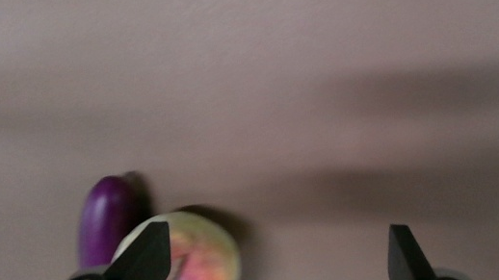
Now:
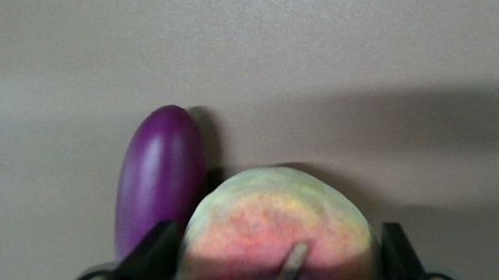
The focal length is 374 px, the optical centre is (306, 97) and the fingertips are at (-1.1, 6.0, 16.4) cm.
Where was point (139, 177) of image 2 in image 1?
[91, 223]
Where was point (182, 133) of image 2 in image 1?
[118, 194]
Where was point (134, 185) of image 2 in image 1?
[88, 228]
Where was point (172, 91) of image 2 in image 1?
[114, 161]
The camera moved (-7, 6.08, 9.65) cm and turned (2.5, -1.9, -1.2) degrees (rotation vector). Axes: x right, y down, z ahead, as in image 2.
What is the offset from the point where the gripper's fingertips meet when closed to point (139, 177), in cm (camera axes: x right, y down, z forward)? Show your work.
Match in image 1: (91, 223)
Lens distortion: small
Without the rotation = (91, 223) rotated by (-2.5, 1.9, 1.2) degrees = (101, 235)
Shift in y = 235 - 177 = 58 px
Pixels from centre = 235 - 97 = 138 px
Depth = (focal length × move down - pixels from centre × move ahead) / shift = (374 × 6.08 - 138 × 9.65) / 58 = (2273.92 - 1331.7) / 58 = 942.22 / 58 = 16.2 cm
Right of the camera = (x - centre x) × depth / focal length = (139 - 306) × 16.2 / 374 = -7.2 cm
Down from the camera = (y - centre y) × depth / focal length = (177 - 97) × 16.2 / 374 = 3.5 cm
From the fingertips = (right, down, depth) - fingertips = (-7.2, 3.5, 16.2) - (-1.1, 6.0, 16.4) = (-6.1, -2.5, -0.2) cm
Between the fingers? no
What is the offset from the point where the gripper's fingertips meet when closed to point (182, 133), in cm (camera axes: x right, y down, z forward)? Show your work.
Match in image 1: (118, 194)
Lens distortion: small
Without the rotation = (118, 194) rotated by (-2.5, 1.9, 1.2) degrees = (129, 206)
Shift in y = 206 - 133 = 73 px
Pixels from centre = 206 - 97 = 109 px
Depth = (focal length × move down - pixels from centre × move ahead) / shift = (374 × 6.08 - 109 × 9.65) / 73 = (2273.92 - 1051.85) / 73 = 1222.07 / 73 = 16.7 cm
Right of the camera = (x - centre x) × depth / focal length = (182 - 306) × 16.7 / 374 = -5.5 cm
Down from the camera = (y - centre y) × depth / focal length = (133 - 97) × 16.7 / 374 = 1.6 cm
From the fingertips = (right, down, depth) - fingertips = (-5.5, 1.6, 16.7) - (-1.1, 6.0, 16.4) = (-4.4, -4.4, 0.3) cm
Between the fingers? no
